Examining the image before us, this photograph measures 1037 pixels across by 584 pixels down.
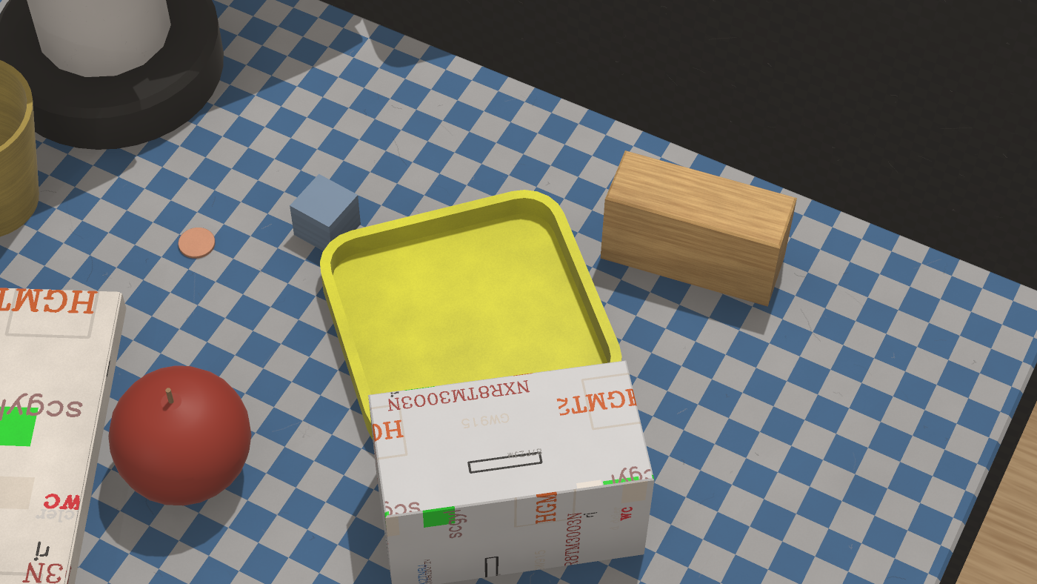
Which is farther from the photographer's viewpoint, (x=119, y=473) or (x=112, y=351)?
(x=112, y=351)

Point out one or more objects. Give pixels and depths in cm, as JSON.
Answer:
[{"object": "block", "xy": [696, 227], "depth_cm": 97.6}]

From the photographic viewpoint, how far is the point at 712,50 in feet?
4.508

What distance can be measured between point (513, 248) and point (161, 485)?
9.51 inches

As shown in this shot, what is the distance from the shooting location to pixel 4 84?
1.012 metres

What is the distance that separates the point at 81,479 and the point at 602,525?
0.259 meters

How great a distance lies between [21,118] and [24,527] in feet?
0.775

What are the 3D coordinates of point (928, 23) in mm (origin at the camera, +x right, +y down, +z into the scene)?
(273, -179, 1251)

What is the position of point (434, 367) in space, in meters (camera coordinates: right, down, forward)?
(-0.044, 0.039, 0.983)

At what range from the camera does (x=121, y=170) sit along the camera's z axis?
1060 mm

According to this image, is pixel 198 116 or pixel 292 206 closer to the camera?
pixel 292 206

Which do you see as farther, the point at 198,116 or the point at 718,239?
the point at 198,116

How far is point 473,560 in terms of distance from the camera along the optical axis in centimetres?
89.9

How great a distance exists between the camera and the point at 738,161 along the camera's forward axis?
1.455 m

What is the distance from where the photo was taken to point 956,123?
1.308 metres

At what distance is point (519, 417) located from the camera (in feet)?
2.890

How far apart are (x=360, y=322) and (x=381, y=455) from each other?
145mm

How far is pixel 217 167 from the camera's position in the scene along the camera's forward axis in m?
1.062
